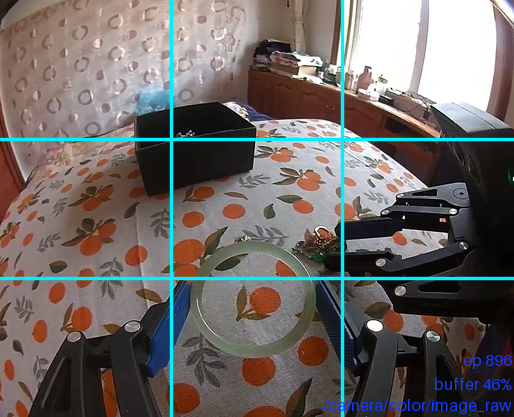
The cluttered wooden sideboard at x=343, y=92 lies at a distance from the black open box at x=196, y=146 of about 1417 millimetres.
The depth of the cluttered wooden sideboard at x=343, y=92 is 1239 millimetres.
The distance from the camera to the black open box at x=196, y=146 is 206 millimetres.
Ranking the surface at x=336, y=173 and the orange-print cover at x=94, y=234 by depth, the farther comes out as the surface at x=336, y=173.
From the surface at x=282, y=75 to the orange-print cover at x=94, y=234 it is 1942 millimetres.
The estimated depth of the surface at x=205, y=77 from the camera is 1795 millimetres.
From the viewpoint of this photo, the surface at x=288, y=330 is 126 millimetres away.
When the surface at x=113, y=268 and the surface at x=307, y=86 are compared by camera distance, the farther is the surface at x=307, y=86.
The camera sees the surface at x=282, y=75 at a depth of 1652 millimetres.
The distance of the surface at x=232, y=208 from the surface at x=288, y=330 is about 123 millimetres.
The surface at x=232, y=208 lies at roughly 210 millimetres from the camera.
